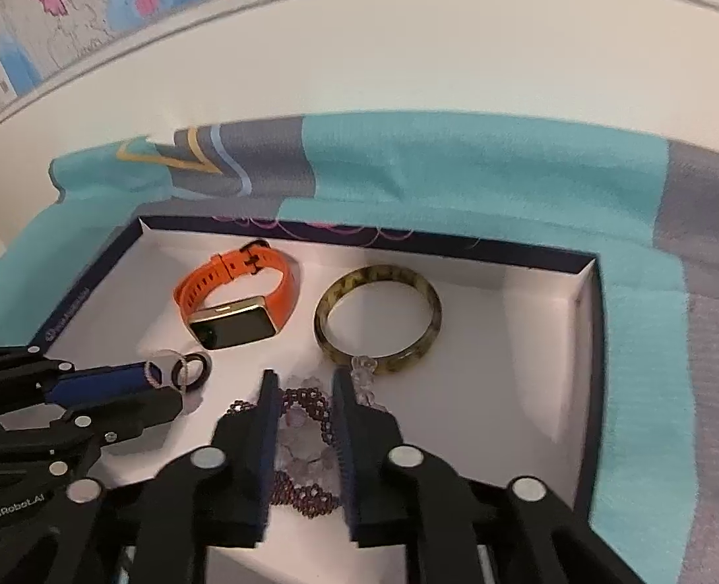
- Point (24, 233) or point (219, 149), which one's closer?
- Point (219, 149)
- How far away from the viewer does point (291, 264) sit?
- About 22.9 cm
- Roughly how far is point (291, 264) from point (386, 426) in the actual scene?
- About 14.9 cm
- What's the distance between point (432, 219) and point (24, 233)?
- About 49.4 cm
